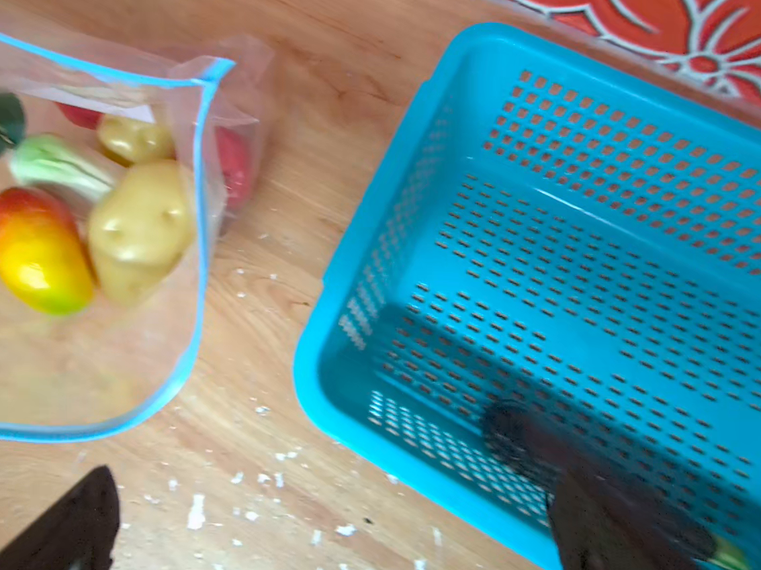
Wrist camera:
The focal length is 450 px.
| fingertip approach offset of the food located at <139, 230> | 18.2 cm |
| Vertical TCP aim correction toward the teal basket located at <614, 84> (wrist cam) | Up |
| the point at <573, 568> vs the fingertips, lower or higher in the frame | Lower |
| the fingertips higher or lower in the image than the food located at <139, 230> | Lower |
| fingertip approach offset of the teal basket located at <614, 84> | 23.5 cm |
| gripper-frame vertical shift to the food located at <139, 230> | 3.6 cm down |
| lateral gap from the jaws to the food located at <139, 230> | 11.6 cm left |
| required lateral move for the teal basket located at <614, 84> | Right |
